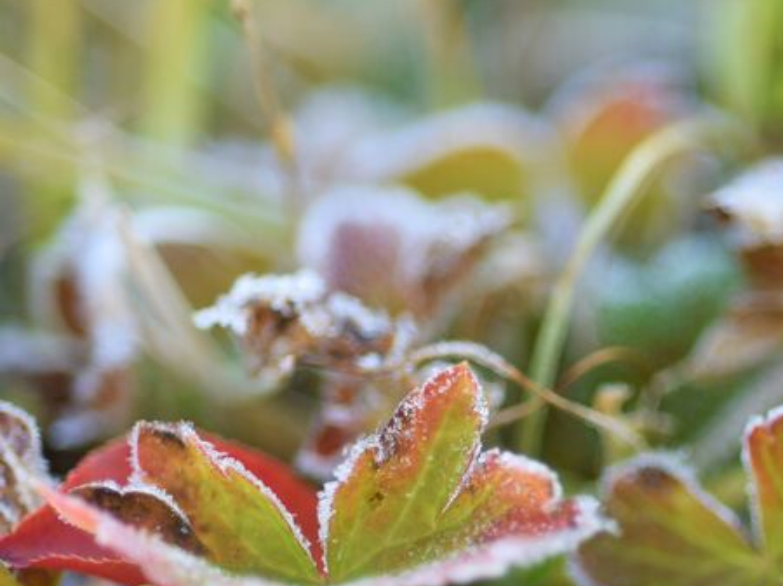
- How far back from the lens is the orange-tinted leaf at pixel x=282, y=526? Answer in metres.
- approximately 0.155 m
